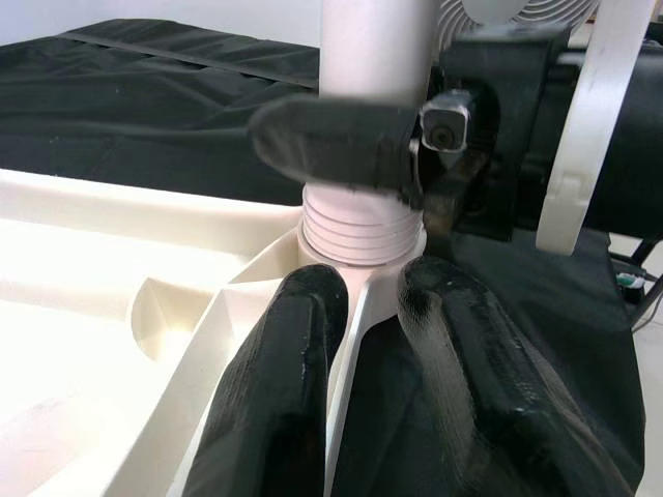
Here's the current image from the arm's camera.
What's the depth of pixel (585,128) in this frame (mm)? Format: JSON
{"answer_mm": 87}
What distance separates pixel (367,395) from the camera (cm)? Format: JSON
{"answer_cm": 17.3}
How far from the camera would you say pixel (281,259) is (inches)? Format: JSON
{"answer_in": 7.4}
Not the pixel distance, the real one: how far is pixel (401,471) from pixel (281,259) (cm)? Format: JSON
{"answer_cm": 9.6}
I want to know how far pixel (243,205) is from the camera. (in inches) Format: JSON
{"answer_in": 8.1}
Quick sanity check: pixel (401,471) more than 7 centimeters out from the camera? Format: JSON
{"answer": true}
